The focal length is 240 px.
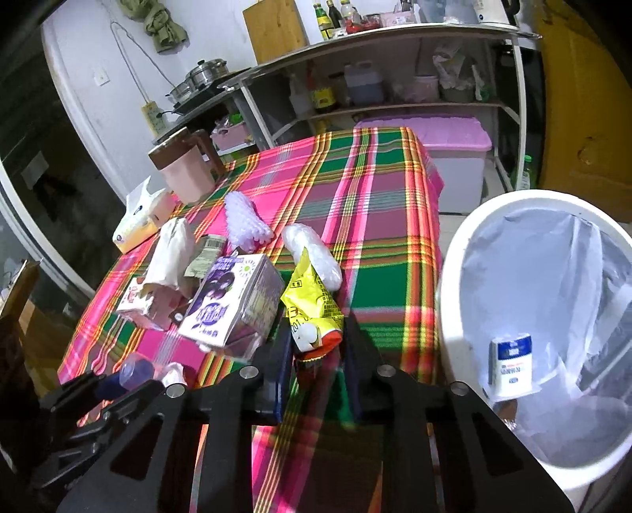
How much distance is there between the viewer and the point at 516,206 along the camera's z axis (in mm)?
157

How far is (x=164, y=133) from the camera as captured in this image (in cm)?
102.3

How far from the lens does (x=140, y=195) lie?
390 millimetres

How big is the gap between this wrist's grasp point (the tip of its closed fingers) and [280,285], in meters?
0.059

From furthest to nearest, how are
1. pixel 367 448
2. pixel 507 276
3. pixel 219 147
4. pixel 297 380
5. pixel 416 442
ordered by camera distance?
pixel 219 147 → pixel 507 276 → pixel 297 380 → pixel 367 448 → pixel 416 442

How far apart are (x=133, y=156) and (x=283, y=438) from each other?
4.970 ft

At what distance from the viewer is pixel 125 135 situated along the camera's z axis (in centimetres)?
89.2

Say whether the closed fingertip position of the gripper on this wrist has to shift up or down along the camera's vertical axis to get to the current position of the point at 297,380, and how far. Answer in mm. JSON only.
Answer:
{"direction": "down", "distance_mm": 33}

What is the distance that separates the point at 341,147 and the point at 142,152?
1.331 m

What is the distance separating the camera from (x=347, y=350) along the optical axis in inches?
3.66

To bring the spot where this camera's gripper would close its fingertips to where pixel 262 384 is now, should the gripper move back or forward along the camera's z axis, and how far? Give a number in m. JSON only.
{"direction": "back", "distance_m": 0.055}

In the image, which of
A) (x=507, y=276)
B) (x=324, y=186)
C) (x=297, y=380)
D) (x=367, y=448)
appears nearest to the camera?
(x=367, y=448)

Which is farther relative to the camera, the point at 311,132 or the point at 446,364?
the point at 311,132

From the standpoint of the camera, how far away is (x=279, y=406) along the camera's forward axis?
67mm

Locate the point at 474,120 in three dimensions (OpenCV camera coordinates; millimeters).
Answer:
(631, -572, 677)

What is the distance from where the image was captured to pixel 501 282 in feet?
0.617

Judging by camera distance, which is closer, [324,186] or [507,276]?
[507,276]

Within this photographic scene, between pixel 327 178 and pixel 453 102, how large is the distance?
895 mm

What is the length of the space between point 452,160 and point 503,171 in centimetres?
47.9

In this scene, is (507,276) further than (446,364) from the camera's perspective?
Yes

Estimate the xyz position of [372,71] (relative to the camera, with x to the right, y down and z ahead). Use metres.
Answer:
(0.249, -0.828, 0.770)

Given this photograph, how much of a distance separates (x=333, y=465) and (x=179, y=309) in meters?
0.175

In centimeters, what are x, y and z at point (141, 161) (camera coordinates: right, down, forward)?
(-99.6, -60.1, 104.0)

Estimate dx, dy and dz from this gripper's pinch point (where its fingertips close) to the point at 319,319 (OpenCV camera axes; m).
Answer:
(0.001, -0.013, -0.026)

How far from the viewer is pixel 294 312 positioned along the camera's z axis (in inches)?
4.29

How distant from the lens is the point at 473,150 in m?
0.580

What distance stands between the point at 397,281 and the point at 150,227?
425mm
